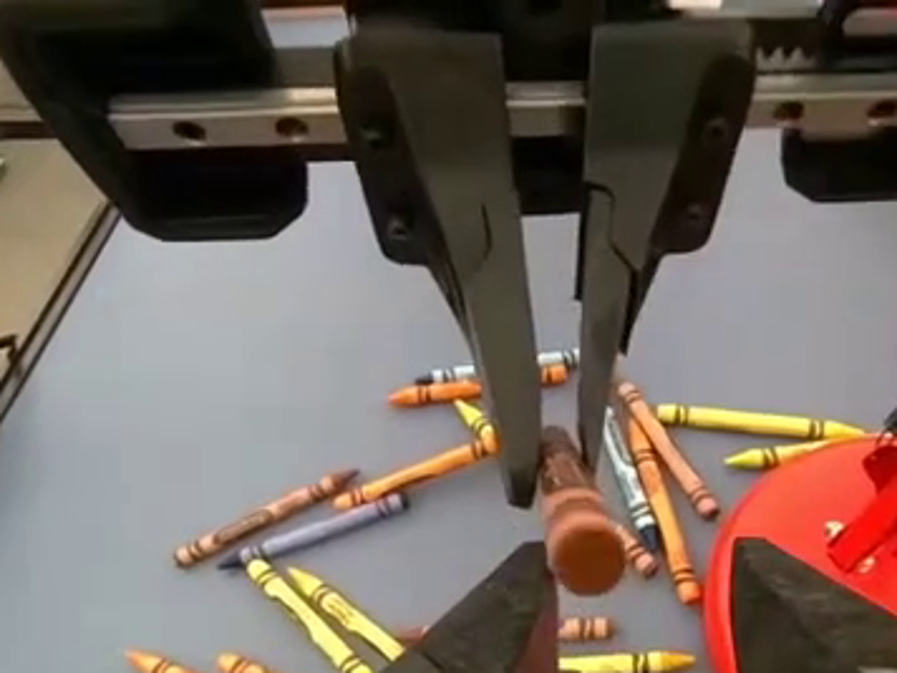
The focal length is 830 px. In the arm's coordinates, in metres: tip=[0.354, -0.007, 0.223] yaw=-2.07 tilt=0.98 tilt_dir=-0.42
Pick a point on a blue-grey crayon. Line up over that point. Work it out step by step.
Blue-grey crayon: at (303, 538)
Spot straight below the gripper: (645, 590)
Offset right in the image ≈ -0.156 m
Offset up in the image ≈ 0.135 m
Image right, in the arm's axes = (cos(yaw), sin(yaw)) = (cos(-2.07), sin(-2.07)) = (-0.479, -0.878)
Image up, in the arm's axes = (-sin(yaw), cos(yaw)) = (0.878, -0.479)
Move = offset right · image right + offset up · image up = -0.156 · (-0.479, -0.878) + 0.135 · (0.878, -0.479) = (0.193, 0.072) m
New position = tip + move = (0.354, -0.007) + (0.193, 0.072) = (0.547, 0.065) m
Length of the move = √(0.193² + 0.072²) = 0.206 m
Lined up before the move (within 0.02 m)? 0.206 ≥ 0.02, so no
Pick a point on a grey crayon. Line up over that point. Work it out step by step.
Grey crayon: at (633, 495)
Spot straight below the gripper: (645, 590)
Offset right in the image ≈ -0.006 m
Offset up in the image ≈ 0.143 m
Image right, in the arm's axes = (cos(yaw), sin(yaw)) = (cos(-2.07), sin(-2.07)) = (-0.479, -0.878)
Image up, in the arm's axes = (-sin(yaw), cos(yaw)) = (0.878, -0.479)
Move = offset right · image right + offset up · image up = -0.006 · (-0.479, -0.878) + 0.143 · (0.878, -0.479) = (0.128, -0.063) m
New position = tip + move = (0.354, -0.007) + (0.128, -0.063) = (0.482, -0.070) m
Length of the move = √(0.128² + (-0.063)²) = 0.143 m
Lined up before the move (within 0.02 m)? 0.143 ≥ 0.02, so no
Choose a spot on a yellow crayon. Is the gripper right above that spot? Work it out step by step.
Yellow crayon: at (258, 568)
Spot straight below the gripper: (645, 590)
Offset right in the image ≈ -0.174 m
Offset up in the image ≈ 0.120 m
Image right, in the arm's axes = (cos(yaw), sin(yaw)) = (cos(-2.07), sin(-2.07)) = (-0.479, -0.878)
Image up, in the arm's axes = (-sin(yaw), cos(yaw)) = (0.878, -0.479)
Move = offset right · image right + offset up · image up = -0.174 · (-0.479, -0.878) + 0.120 · (0.878, -0.479) = (0.189, 0.095) m
New position = tip + move = (0.354, -0.007) + (0.189, 0.095) = (0.543, 0.088) m
Length of the move = √(0.189² + 0.095²) = 0.212 m
Lined up (within 0.02 m)? 0.212 ≥ 0.02, so no
